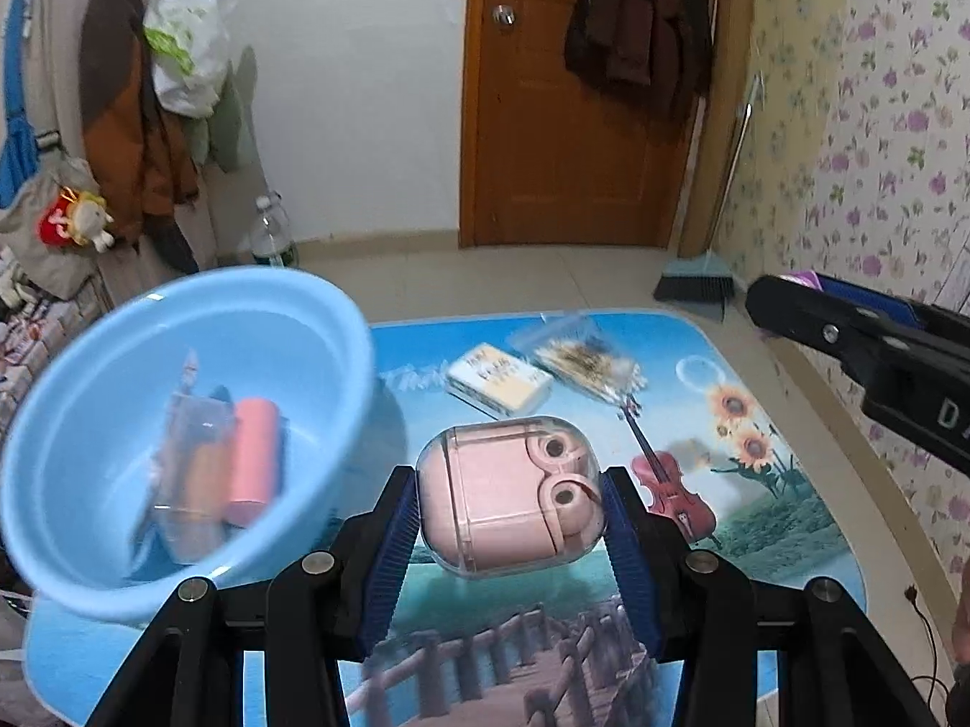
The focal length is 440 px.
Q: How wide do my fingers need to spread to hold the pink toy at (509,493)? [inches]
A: 1.7 inches
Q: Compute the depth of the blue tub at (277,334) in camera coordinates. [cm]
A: 27.9 centimeters
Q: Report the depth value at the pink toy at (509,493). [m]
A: 0.101 meters
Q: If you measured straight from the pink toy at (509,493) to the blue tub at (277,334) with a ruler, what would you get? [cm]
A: 24.6 centimeters
